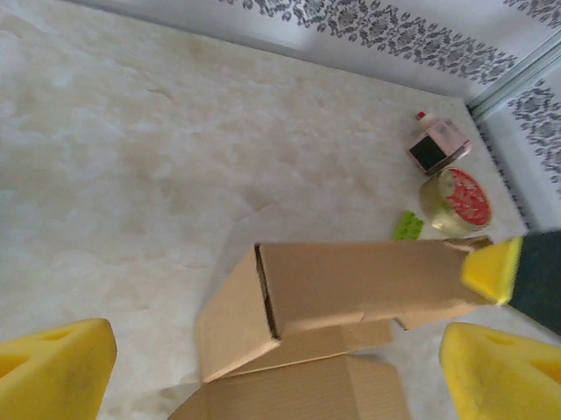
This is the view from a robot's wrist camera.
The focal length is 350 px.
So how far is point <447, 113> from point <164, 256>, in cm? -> 59.0cm
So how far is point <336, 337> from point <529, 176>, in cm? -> 56.2cm
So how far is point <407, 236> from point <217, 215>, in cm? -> 24.3cm
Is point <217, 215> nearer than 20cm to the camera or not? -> No
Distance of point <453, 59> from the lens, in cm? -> 61.9cm
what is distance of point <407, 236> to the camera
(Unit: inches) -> 17.2in
